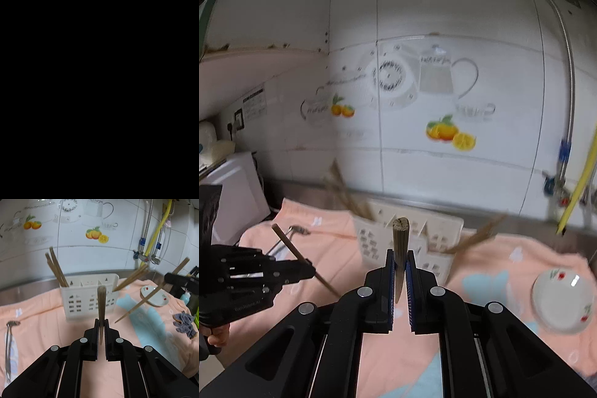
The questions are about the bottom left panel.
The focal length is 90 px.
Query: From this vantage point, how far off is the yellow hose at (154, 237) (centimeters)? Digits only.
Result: 35.5
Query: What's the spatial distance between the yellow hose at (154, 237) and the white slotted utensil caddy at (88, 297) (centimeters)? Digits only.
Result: 45.8
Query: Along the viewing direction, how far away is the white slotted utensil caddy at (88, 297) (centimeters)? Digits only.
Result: 26.7
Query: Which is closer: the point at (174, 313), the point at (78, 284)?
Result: point at (78, 284)
